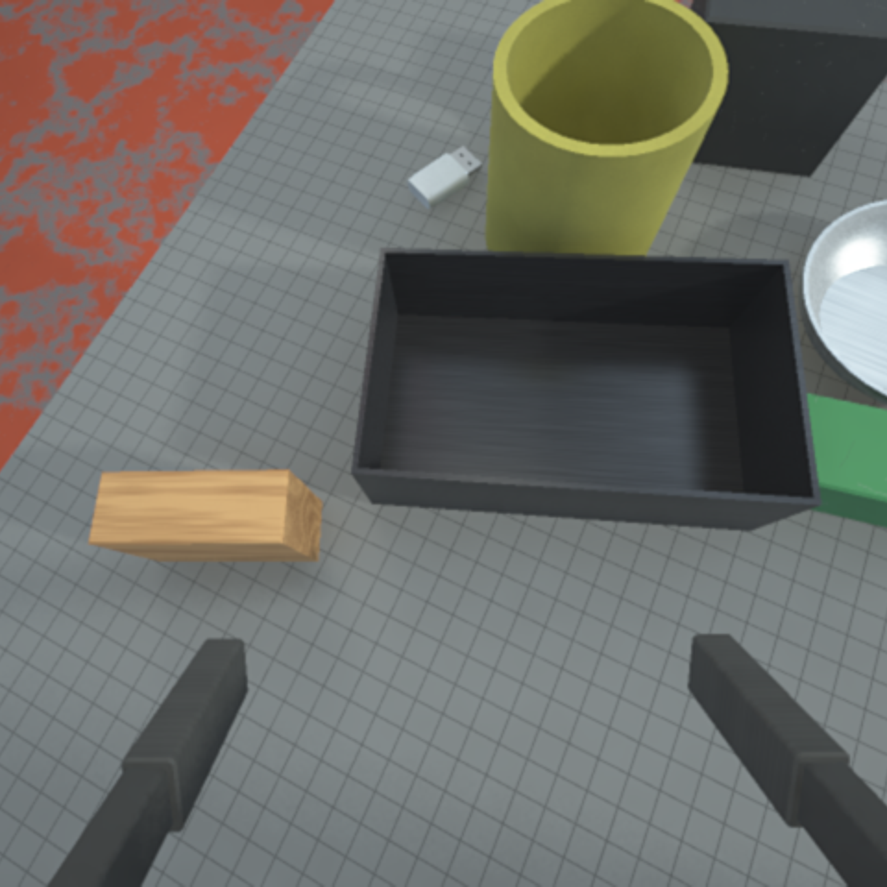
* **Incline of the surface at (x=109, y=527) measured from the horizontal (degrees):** 0°
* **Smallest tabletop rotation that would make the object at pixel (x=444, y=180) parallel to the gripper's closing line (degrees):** 37°
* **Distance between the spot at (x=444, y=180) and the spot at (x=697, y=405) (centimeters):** 14.8 cm
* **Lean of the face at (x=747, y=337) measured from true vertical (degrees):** 0°
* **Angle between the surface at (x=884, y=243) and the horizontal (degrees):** 41°
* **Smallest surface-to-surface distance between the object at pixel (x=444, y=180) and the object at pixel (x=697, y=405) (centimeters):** 5.4 cm
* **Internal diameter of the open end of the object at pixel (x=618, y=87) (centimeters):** 6.4 cm
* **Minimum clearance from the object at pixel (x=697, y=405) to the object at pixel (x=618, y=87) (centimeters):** 0.8 cm
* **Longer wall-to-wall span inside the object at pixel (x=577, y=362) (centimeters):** 13.7 cm
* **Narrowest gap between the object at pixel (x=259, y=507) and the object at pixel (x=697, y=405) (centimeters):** 1.9 cm
